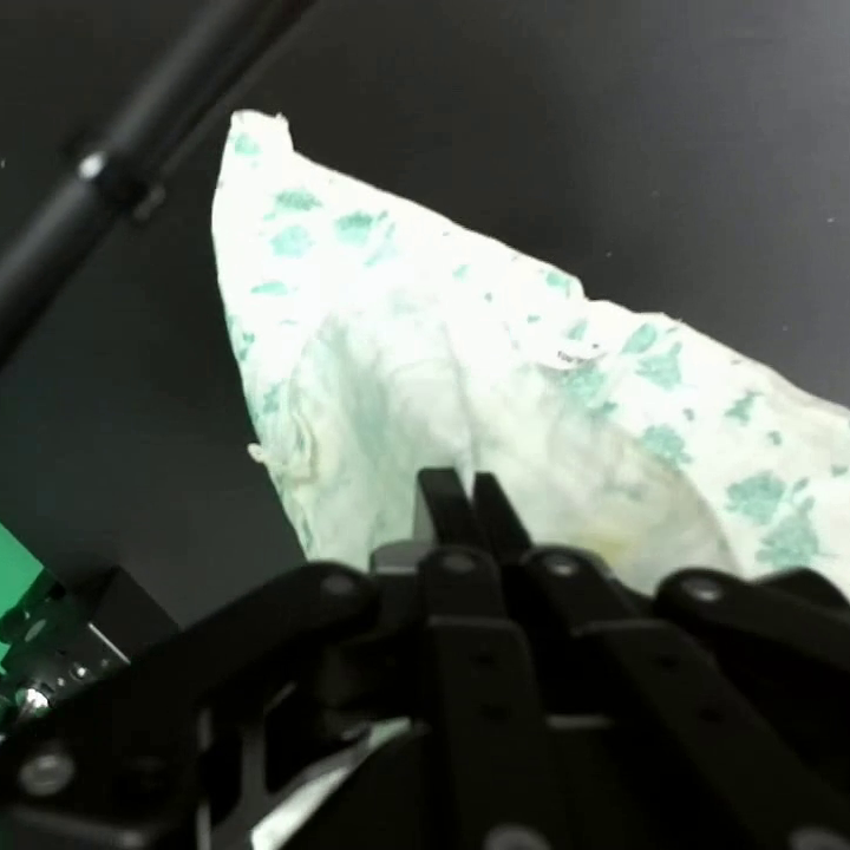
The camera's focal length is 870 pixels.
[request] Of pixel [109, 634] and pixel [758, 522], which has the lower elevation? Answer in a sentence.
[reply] Pixel [109, 634] is lower.
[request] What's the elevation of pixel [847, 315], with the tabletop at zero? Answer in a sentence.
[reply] Its height is 0.000 m.
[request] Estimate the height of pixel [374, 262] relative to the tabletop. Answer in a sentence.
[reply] Its height is 0.029 m.
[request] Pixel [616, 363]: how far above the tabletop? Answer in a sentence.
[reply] Its height is 0.041 m.
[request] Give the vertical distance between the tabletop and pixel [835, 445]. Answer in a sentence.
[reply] It's 0.078 m up.
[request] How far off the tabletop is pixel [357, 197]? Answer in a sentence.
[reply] It's 0.016 m up.
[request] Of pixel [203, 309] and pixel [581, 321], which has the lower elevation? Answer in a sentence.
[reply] Pixel [203, 309] is lower.
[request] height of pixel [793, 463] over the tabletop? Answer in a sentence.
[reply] Its height is 0.077 m.
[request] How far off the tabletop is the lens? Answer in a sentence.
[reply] It's 0.264 m up.
